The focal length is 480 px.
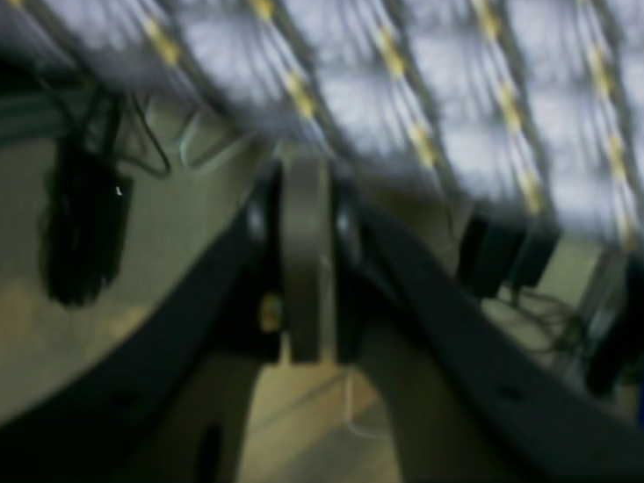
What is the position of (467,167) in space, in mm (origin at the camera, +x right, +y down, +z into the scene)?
(42, -21, 137)

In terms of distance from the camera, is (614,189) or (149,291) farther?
(149,291)

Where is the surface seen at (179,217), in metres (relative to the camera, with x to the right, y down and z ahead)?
(-0.254, -0.044, 0.857)

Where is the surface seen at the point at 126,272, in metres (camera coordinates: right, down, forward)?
(-0.361, 0.057, 0.887)

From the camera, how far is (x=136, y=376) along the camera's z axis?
0.06 m

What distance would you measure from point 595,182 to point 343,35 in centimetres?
8.5

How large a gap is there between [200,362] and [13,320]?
1036mm

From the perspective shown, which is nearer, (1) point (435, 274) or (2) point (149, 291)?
(1) point (435, 274)

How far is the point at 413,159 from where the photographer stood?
0.14 metres

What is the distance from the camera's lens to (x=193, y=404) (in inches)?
2.53

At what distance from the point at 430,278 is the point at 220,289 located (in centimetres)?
3.5

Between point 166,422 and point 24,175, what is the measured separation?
912mm

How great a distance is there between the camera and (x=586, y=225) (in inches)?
5.72

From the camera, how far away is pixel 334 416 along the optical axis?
0.98 metres

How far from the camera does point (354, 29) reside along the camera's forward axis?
0.385 feet

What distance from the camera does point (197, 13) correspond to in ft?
0.39

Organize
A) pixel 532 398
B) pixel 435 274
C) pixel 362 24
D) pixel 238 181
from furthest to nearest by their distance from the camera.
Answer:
pixel 238 181
pixel 362 24
pixel 435 274
pixel 532 398

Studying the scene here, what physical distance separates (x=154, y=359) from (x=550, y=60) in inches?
4.68

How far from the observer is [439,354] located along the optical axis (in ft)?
0.21

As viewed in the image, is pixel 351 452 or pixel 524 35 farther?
pixel 351 452

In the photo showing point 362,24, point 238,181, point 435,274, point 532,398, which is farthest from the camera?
point 238,181

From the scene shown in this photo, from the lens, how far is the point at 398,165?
5.53 inches
